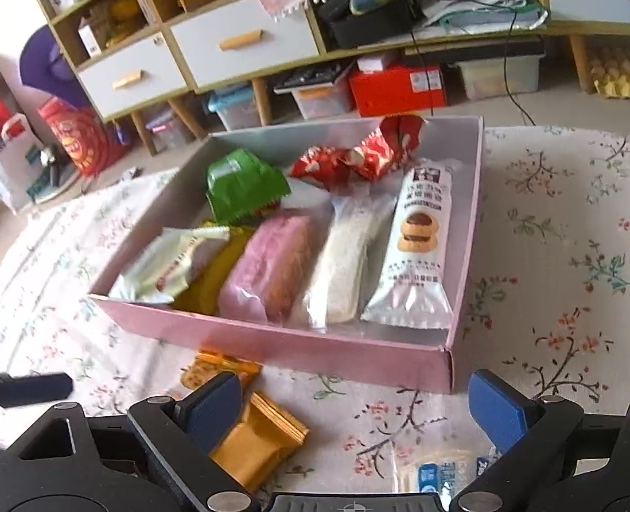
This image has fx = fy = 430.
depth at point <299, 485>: 190 mm
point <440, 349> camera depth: 170 mm
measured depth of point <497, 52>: 830 mm
